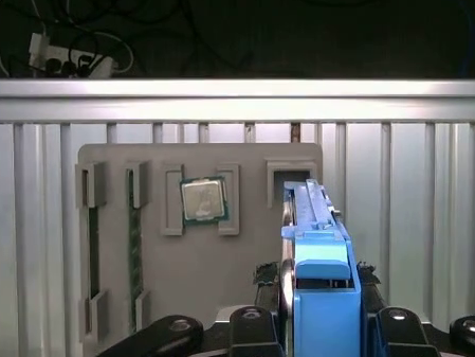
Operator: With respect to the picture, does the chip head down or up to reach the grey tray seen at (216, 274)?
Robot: Down
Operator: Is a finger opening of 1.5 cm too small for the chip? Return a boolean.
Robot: True
